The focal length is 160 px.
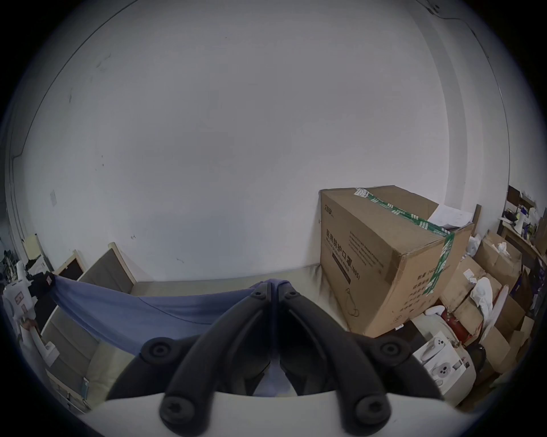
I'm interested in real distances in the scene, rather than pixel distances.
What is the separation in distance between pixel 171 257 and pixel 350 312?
1089mm

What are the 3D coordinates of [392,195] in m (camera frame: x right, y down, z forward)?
(0.615, -0.118, 0.684)

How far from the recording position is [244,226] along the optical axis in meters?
0.889

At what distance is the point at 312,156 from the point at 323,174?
0.383ft

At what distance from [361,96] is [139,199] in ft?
4.614

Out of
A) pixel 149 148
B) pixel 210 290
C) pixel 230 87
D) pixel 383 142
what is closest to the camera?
pixel 230 87

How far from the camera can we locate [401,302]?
37.8 centimetres

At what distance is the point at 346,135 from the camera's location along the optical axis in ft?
2.380

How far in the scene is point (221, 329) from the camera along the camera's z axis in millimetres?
59

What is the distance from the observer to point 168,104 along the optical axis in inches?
22.85

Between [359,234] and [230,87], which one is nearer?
[359,234]

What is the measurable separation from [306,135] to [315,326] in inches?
32.24

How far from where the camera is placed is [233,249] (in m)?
0.940

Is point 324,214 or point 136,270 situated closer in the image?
point 324,214

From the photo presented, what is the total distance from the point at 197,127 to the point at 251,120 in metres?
0.268

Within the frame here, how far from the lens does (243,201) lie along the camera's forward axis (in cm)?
83.4

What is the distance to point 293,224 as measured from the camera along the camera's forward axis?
0.912m

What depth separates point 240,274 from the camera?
1.017m

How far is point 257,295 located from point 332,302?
2.679 ft

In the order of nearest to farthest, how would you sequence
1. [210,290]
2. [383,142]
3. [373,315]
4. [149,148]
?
[373,315] < [149,148] < [383,142] < [210,290]

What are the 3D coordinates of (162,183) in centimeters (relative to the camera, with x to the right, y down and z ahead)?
(-61.2, -19.4, 74.4)

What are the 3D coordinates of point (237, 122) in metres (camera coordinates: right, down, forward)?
(-0.170, -0.461, 0.671)

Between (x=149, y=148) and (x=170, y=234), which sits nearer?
(x=149, y=148)
